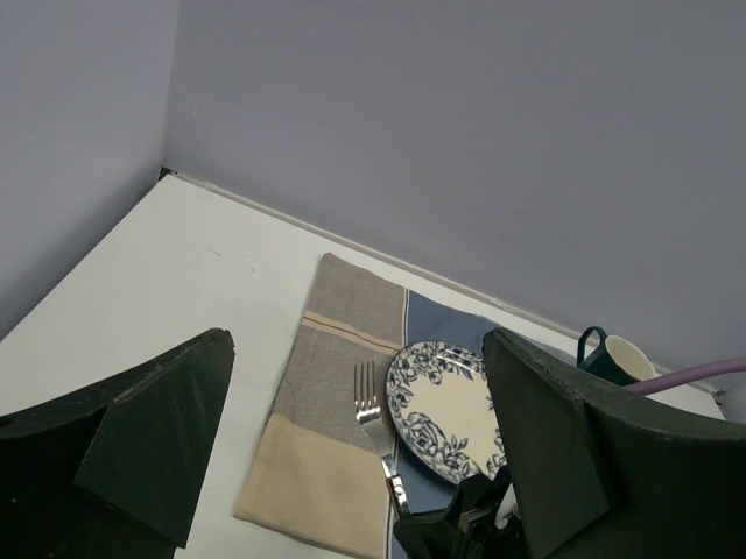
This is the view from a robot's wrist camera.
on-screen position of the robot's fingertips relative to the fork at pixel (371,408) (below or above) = above
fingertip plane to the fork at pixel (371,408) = 14cm
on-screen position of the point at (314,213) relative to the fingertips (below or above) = above
